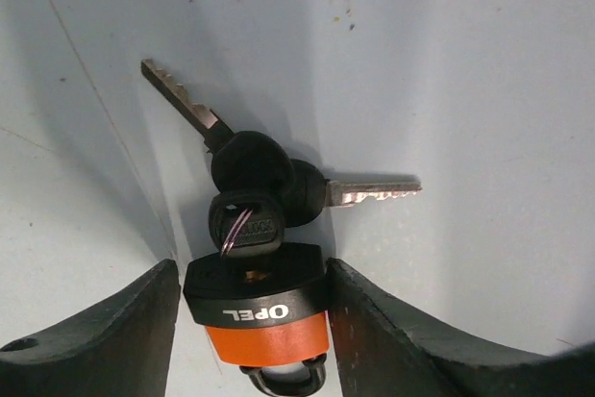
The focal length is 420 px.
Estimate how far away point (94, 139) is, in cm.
12.4
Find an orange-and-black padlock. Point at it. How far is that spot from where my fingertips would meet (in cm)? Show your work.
Where the fingertips would meet: pixel (251, 269), depth: about 14.9 cm
Orange-and-black padlock: pixel (257, 299), depth: about 11.9 cm
Ahead = object depth - fingertip depth = 11.9 - 14.9 = -3.0 cm
Right of the fingertips: about 0.2 cm
Down from the fingertips: about 0.5 cm
Straight-line distance = sqrt(ahead^2 + right^2 + down^2) = sqrt((-3.0)^2 + 0.2^2 + 0.5^2) = 3.0 cm
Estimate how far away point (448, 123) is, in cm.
12.1
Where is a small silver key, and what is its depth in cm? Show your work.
Location: (209, 124)
Opposite edges: (149, 59), (223, 144)
Span in pixels = sqrt((223 - 149)^2 + (144 - 59)^2) = 113 px
Physical span: about 3.0 cm
Depth = focal length * physical span / span in pixels = 420 * 3.0 / 113 = 11.2 cm
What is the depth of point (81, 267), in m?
0.151
